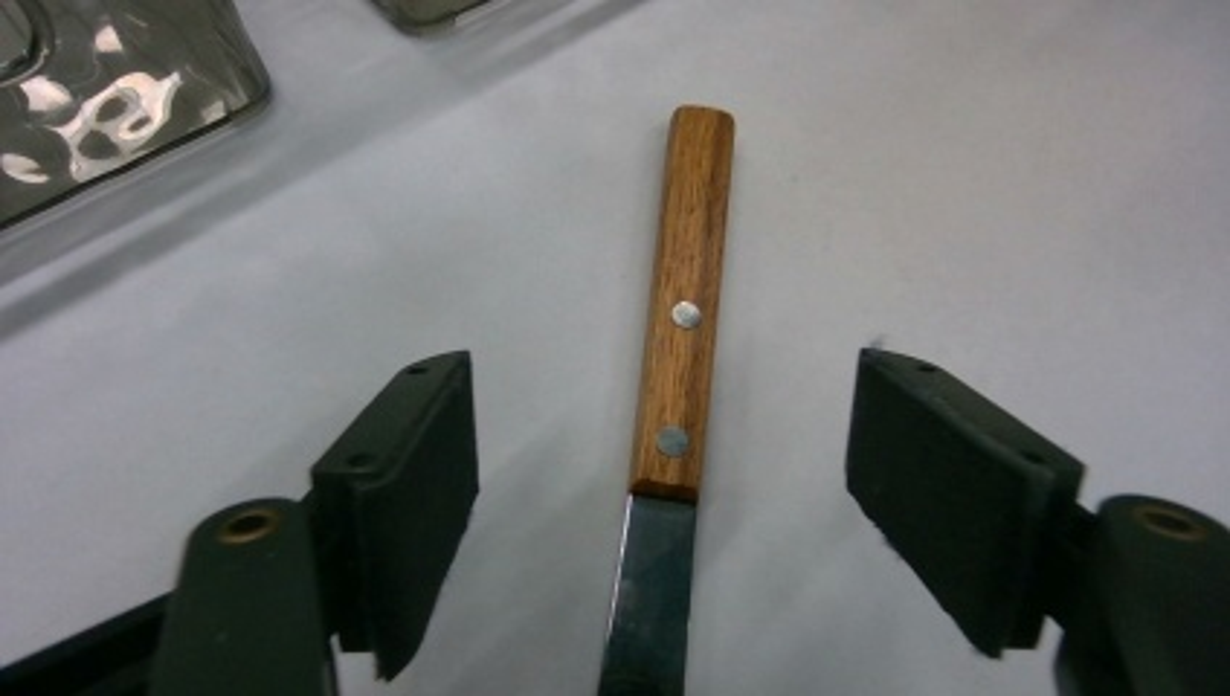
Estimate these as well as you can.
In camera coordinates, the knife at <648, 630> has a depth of 11 centimeters.
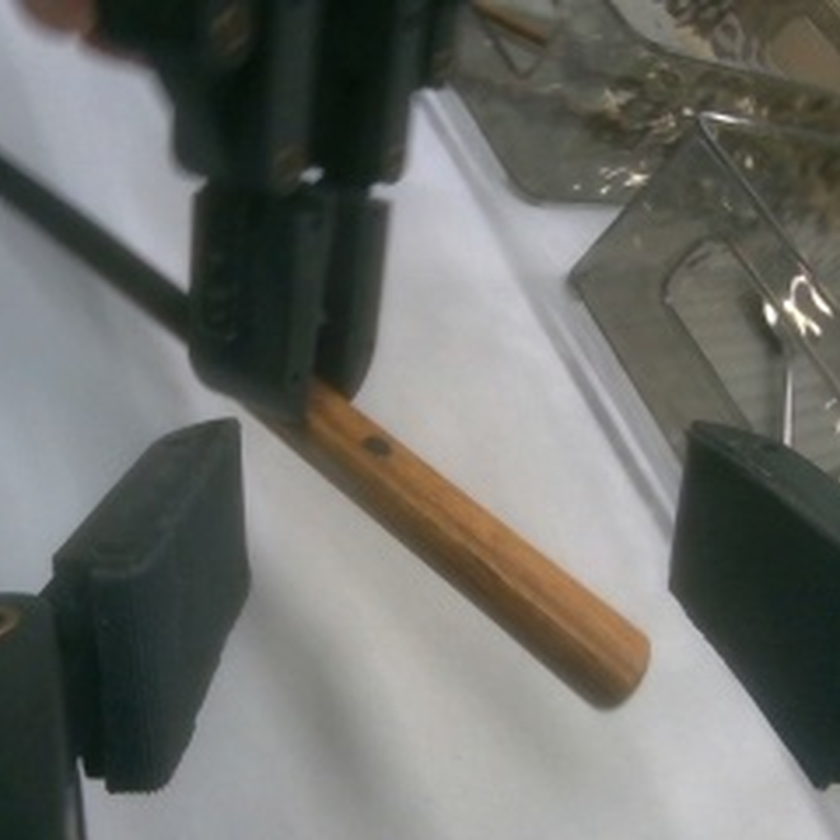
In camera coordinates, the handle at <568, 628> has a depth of 13 centimeters.
